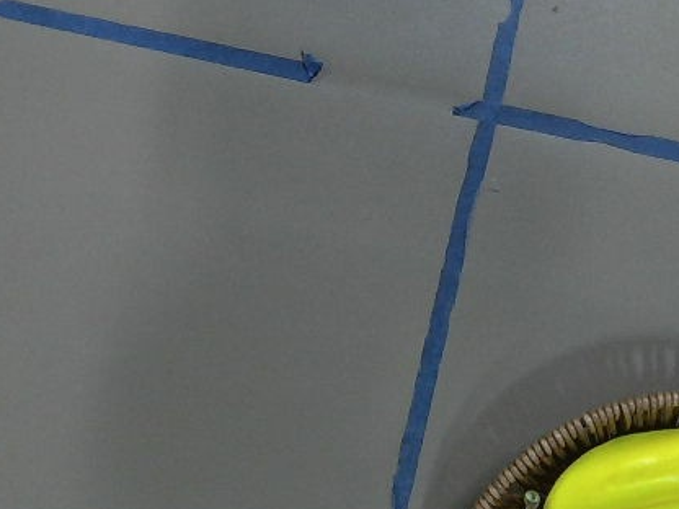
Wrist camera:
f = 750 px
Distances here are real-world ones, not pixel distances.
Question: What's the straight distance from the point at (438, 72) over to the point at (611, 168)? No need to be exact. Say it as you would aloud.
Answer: ninety-seven millimetres

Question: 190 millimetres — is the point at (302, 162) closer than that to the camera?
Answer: no

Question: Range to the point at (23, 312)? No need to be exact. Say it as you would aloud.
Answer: three hundred eighty-two millimetres

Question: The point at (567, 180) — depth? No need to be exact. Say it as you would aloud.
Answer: three hundred sixty-six millimetres

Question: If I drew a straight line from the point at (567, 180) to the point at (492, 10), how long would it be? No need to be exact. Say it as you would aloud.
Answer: ninety-two millimetres

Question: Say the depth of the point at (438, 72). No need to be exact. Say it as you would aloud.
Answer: three hundred seventy-one millimetres

